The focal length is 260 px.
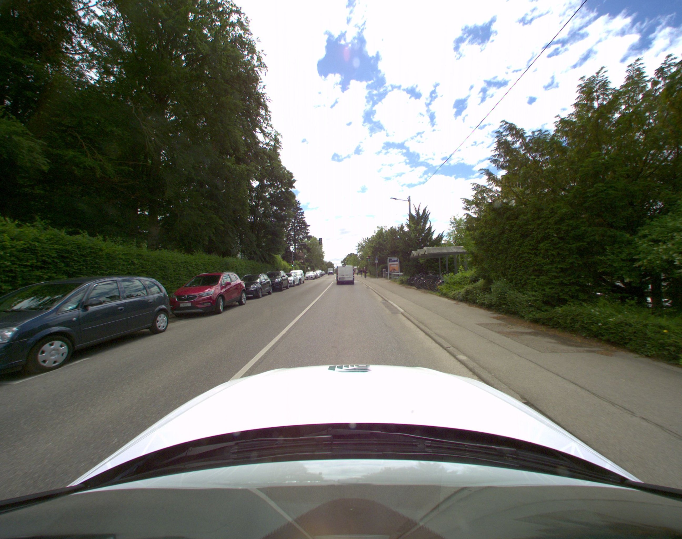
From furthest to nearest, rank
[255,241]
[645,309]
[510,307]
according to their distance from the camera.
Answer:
[255,241] → [510,307] → [645,309]

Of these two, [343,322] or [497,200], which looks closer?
[343,322]

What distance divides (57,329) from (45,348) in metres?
0.35

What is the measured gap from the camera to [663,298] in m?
4.98

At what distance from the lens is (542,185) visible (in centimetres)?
630

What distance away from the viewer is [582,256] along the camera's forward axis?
5706 millimetres

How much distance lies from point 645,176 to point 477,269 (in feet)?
15.8

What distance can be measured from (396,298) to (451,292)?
2549mm

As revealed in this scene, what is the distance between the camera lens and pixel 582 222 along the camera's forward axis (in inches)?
231

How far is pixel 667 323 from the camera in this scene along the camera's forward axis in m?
4.11

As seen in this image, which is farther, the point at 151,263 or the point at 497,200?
the point at 151,263

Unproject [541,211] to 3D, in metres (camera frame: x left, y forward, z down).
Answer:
(-4.74, 6.17, -1.35)

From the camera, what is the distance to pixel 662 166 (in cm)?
530

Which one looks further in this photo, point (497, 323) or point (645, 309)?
point (497, 323)

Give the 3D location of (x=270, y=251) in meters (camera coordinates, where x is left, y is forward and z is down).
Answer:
(8.96, 30.30, -1.97)

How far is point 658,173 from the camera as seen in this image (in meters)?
5.56

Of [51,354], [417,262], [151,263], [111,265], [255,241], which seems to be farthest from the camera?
[255,241]

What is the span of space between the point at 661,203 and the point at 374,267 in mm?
41764

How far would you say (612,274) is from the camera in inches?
216

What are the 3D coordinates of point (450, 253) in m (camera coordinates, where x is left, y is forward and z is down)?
(-6.91, 16.87, -0.93)

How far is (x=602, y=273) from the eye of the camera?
5.74m

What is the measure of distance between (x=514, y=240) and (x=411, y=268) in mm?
15194

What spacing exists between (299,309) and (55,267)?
7476mm
